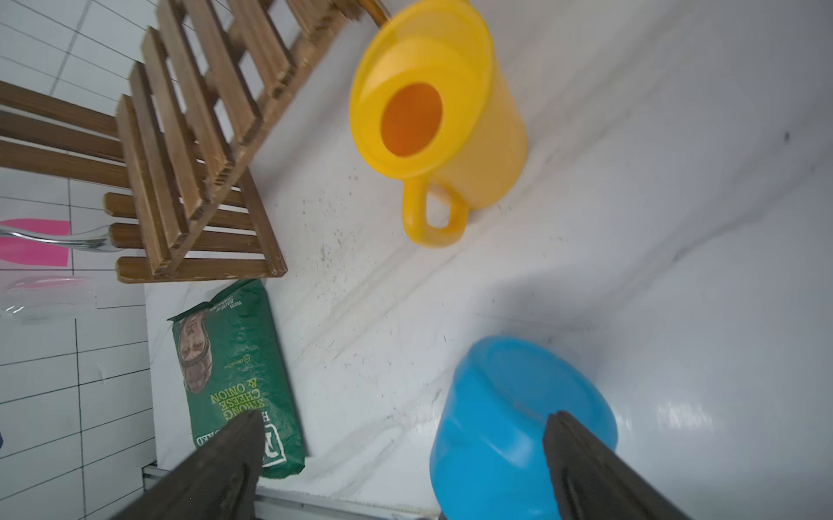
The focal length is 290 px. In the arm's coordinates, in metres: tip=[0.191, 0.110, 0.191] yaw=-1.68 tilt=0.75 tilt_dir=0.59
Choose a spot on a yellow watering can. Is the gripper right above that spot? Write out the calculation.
Yellow watering can: pixel (441, 53)
Going straight down, the gripper lands at: (488, 360)
Gap right in the picture ≈ -0.009 m
Gap up in the picture ≈ 0.159 m
Picture right, in the arm's axes = (cos(yaw), sin(yaw)) = (cos(-1.68), sin(-1.68)) = (-0.109, -0.994)
Picture up, in the arm's axes = (-sin(yaw), cos(yaw)) = (0.994, -0.109)
Move = gap right × picture right + gap up × picture up = -0.009 × (-0.109, -0.994) + 0.159 × (0.994, -0.109) = (0.159, -0.008) m
New position = tip + move = (0.191, 0.110) + (0.159, -0.008) = (0.350, 0.102) m
Distance to move = √(0.159² + (-0.008)²) = 0.159 m
Lined up (within 0.02 m)? 0.159 ≥ 0.02, so no
